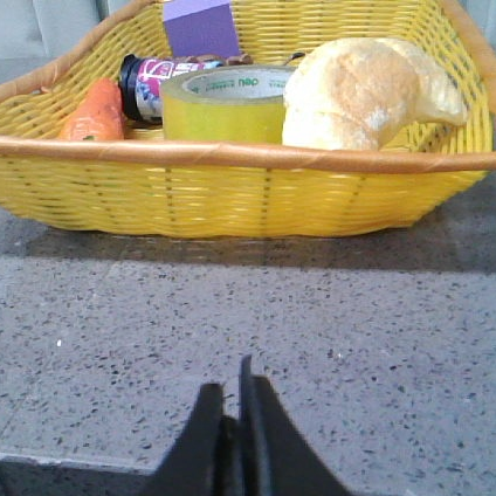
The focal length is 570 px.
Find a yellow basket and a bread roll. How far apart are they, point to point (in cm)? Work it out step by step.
Yellow basket: pixel (206, 194), depth: about 27.9 cm
Bread roll: pixel (370, 94), depth: about 27.9 cm
Offset across the image: about 9.3 cm
Depth offset = 27.9 - 27.9 = 0.0 cm
Straight-line distance = sqrt(offset across the image^2 + depth offset^2) = sqrt(9.3^2 + 0.0^2) = 9.3 cm
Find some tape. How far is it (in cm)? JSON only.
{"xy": [224, 105], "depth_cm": 32.2}
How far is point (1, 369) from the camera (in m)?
0.231
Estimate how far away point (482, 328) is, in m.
0.234
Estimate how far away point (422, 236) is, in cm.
30.1
